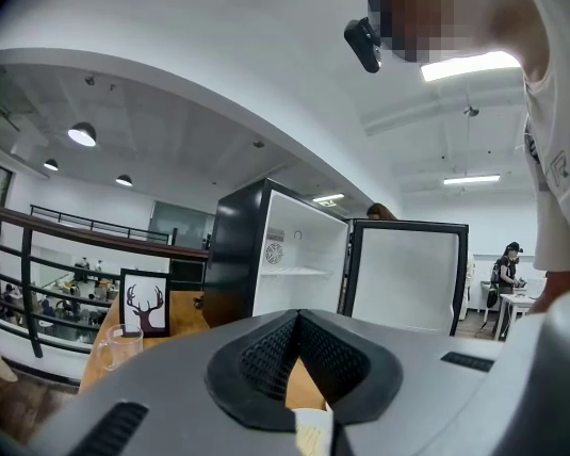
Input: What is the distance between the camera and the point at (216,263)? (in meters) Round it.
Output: 0.50 m
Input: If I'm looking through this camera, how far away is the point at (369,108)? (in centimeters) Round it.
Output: 215 cm
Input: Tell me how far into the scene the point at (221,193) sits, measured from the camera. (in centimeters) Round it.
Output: 526 cm
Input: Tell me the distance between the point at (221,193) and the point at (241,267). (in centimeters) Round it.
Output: 546 cm
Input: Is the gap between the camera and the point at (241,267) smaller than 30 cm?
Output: No
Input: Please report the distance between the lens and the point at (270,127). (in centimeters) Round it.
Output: 137 cm
